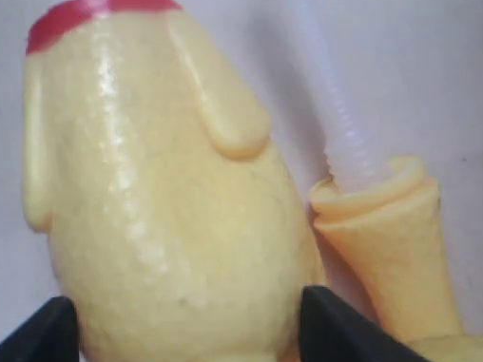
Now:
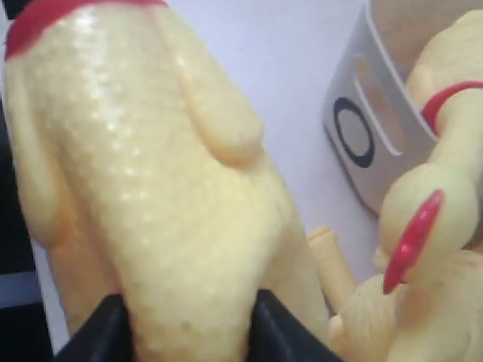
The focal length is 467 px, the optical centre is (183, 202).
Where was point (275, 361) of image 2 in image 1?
on the gripper
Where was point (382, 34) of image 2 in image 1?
out of view
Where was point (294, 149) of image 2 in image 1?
out of view
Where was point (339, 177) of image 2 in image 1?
[473, 24]
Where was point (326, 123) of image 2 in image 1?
out of view
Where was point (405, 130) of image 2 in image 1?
out of view
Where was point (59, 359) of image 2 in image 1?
on the gripper
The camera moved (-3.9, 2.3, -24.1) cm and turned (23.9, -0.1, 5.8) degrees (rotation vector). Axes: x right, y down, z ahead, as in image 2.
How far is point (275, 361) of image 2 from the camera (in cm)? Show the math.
Match in image 1: it moves with the camera, so can't triangulate
Depth ≈ 9.1 cm
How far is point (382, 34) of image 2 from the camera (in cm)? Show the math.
Match in image 1: out of view, so can't triangulate
Depth ≈ 39.2 cm
